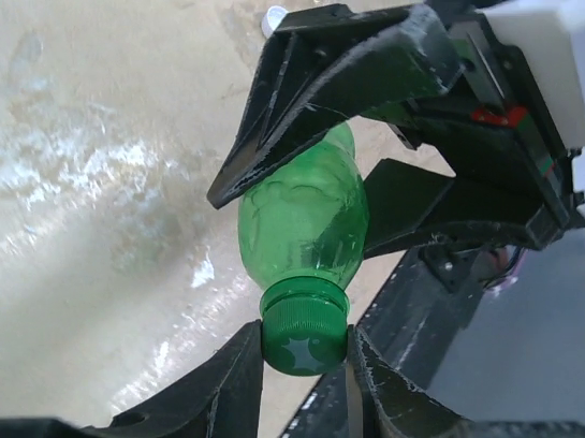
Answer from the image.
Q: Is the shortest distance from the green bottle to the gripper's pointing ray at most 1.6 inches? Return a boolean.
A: true
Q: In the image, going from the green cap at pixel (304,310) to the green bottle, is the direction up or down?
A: up
